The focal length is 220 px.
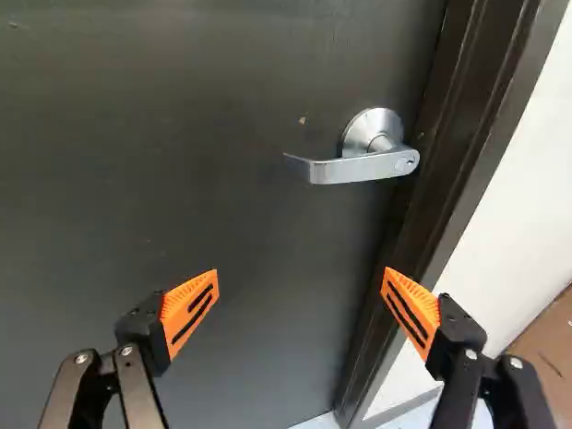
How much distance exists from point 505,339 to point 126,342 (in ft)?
3.568

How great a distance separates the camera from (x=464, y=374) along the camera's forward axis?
88 millimetres

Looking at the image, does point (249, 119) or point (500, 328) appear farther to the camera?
point (500, 328)

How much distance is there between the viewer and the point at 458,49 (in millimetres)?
223

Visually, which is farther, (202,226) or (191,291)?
(202,226)

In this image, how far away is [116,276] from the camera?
0.943ft

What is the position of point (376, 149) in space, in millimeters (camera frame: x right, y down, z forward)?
(106, -76, 257)

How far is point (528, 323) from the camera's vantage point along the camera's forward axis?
697mm

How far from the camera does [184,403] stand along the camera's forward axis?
18.57 inches

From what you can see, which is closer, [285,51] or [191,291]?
[191,291]

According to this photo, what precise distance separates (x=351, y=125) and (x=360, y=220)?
0.485 feet

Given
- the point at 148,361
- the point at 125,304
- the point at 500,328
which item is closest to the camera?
the point at 148,361

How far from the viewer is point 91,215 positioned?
0.804 ft

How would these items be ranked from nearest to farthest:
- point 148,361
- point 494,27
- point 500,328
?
1. point 148,361
2. point 494,27
3. point 500,328

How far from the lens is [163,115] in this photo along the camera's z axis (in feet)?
0.716

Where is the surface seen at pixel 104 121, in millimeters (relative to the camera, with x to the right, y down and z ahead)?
(-165, -85, 209)

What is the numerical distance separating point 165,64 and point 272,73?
0.095m

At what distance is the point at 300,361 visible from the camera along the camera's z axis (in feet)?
1.728

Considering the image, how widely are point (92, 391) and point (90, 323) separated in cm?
29.3

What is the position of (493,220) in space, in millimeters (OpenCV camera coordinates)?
(319, 8, 324)

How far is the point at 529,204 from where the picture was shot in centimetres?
33.3

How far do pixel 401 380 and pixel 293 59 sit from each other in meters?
0.805

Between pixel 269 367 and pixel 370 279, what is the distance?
31.5cm
